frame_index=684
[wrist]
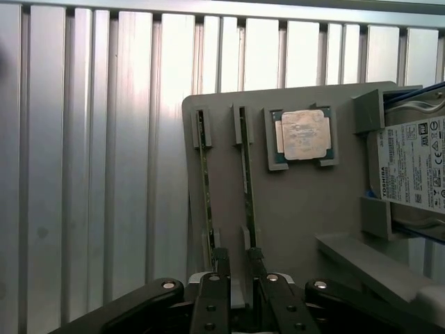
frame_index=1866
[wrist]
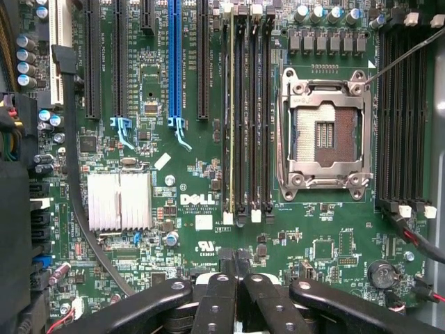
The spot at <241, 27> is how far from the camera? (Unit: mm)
About 202mm
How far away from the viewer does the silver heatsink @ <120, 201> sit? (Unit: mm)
About 202mm
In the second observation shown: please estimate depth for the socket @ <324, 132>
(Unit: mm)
About 214mm
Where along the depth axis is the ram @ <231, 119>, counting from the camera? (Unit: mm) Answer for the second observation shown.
About 207mm
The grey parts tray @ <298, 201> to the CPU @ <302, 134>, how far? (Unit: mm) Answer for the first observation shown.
About 64mm
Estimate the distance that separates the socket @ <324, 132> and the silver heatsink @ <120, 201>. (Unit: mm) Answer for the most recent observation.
About 165mm
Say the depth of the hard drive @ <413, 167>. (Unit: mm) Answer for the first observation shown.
About 196mm
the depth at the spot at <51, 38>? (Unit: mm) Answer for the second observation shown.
About 186mm
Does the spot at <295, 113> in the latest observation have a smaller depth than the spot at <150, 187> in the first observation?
Yes
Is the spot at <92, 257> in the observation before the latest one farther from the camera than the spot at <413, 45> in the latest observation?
Yes
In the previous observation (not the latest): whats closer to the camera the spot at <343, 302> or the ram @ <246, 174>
The spot at <343, 302>
